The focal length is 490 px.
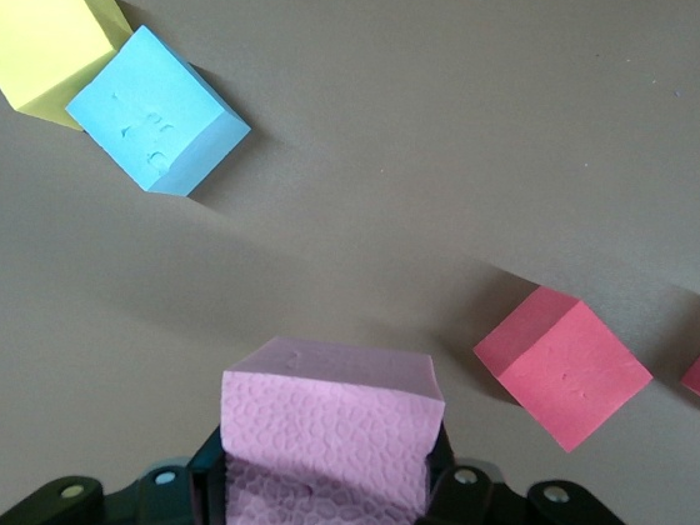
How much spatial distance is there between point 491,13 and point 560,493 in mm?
289

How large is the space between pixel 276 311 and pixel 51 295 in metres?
0.152

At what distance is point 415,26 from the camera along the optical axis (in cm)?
29.9

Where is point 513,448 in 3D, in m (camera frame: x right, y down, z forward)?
(0.110, 0.126, 0.323)

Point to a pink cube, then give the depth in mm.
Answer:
(330, 444), 119 mm

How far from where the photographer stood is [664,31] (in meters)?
0.292

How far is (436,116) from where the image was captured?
0.996 ft

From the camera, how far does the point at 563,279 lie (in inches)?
12.19

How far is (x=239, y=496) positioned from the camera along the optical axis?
11.9 cm

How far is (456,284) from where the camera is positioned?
12.34 inches

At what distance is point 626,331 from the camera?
0.311 meters

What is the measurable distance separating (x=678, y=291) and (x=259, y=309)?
27.4 centimetres

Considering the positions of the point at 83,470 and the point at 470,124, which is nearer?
the point at 470,124

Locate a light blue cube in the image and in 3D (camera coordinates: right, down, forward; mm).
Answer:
(156, 110), at (-100, -78, 252)

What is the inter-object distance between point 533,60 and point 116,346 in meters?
0.328

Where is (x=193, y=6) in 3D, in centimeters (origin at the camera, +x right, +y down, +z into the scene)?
(-9.8, -16.0, 30.4)

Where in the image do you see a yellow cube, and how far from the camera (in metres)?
(40,36), 0.251 metres

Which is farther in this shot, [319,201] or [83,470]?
[83,470]

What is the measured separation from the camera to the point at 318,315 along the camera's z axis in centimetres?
32.0

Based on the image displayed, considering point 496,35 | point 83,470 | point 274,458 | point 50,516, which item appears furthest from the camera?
point 83,470
